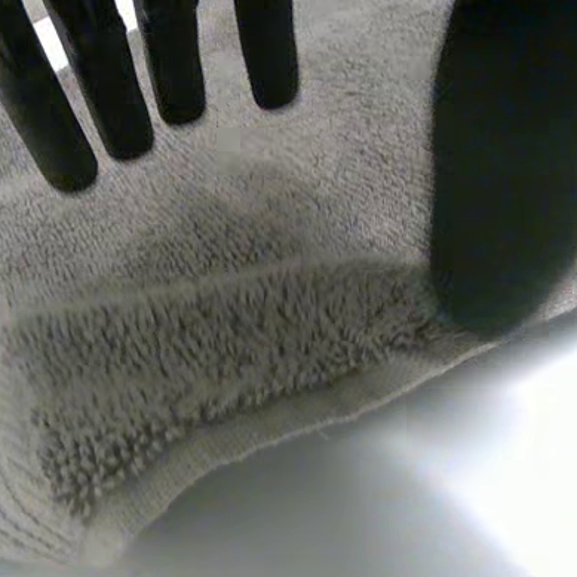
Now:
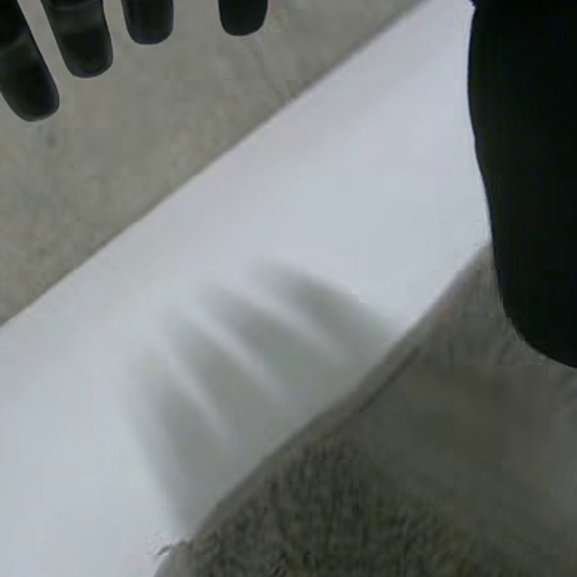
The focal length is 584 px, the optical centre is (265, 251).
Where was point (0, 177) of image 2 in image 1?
out of view
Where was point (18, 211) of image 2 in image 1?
out of view
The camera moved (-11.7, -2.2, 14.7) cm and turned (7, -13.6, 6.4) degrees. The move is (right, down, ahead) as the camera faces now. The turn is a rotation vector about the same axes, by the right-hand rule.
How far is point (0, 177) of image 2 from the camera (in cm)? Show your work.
In image 1: out of view, so can't triangulate
Depth ≈ 48.3 cm
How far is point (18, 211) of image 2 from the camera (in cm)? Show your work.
In image 1: out of view, so can't triangulate
Depth ≈ 49.4 cm
